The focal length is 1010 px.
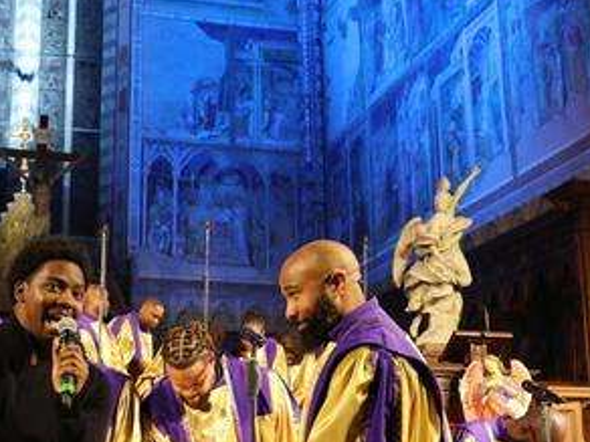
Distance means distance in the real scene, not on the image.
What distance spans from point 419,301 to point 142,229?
8312 mm

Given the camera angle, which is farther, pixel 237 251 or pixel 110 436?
pixel 237 251

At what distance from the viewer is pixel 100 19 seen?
19.2 metres

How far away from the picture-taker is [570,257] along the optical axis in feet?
36.2

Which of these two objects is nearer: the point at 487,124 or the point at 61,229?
the point at 487,124

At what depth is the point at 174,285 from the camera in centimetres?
1723

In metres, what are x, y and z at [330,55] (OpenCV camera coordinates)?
(0.61, -3.03, 19.05)

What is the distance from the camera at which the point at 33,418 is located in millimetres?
2414

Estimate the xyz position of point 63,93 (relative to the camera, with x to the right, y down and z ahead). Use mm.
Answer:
(-4307, -2381, 18543)

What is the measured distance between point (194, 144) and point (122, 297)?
3.54 meters

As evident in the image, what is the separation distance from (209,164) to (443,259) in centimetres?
866

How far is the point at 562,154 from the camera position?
12.1 metres

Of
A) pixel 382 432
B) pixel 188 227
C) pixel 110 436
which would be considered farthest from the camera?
pixel 188 227

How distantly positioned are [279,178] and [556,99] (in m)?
7.01

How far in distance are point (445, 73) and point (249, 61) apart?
5.16 meters

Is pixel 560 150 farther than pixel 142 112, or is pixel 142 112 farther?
pixel 142 112

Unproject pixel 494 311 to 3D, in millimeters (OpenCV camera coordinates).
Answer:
(2369, 1112, 12551)

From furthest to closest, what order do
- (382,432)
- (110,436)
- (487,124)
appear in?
(487,124) → (110,436) → (382,432)

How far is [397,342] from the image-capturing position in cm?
267

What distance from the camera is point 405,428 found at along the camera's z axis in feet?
8.38

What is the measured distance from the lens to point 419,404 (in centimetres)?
260

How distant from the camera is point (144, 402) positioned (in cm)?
400

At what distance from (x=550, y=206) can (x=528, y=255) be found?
24.5 inches
